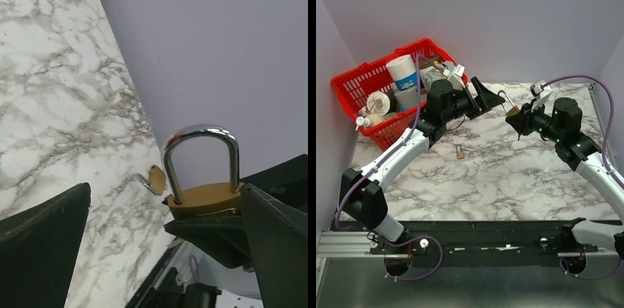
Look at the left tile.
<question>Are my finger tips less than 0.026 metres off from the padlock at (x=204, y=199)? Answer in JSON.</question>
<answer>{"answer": false}</answer>
